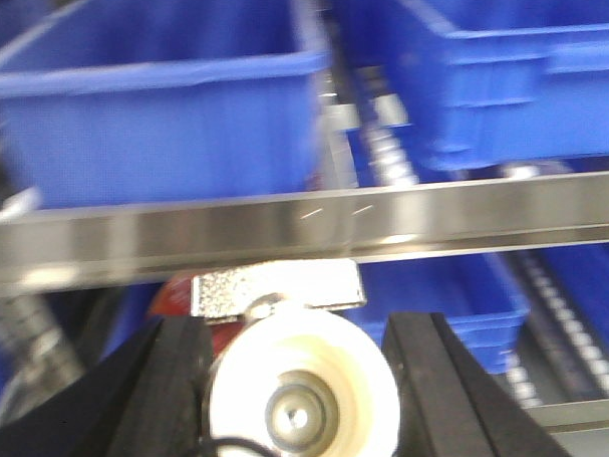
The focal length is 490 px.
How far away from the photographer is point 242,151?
518 millimetres

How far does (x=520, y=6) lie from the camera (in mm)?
911

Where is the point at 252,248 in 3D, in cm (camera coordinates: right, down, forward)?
(-5.9, 2.3, 56.5)

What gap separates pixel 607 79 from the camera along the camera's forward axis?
542 millimetres

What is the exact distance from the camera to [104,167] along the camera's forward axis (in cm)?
51.9

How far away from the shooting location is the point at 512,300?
92.0 centimetres

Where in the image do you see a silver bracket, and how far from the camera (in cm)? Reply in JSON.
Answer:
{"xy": [275, 286], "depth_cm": 13.5}

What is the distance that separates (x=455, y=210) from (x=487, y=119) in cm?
11.3

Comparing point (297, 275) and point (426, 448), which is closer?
point (426, 448)

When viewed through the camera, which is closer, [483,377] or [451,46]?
[483,377]

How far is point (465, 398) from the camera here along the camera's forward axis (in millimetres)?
85

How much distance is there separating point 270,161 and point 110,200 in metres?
0.183

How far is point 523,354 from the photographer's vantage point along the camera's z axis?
1.056 meters

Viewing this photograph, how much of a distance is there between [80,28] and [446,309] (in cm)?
85.1

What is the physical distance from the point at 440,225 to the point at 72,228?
0.412 metres

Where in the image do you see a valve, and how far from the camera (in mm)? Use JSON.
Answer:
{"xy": [281, 361], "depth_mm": 107}

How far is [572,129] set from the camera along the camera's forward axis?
58.6 cm

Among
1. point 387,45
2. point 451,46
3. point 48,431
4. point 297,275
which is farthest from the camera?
point 387,45

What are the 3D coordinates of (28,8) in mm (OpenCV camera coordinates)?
(-495, -395, 867)
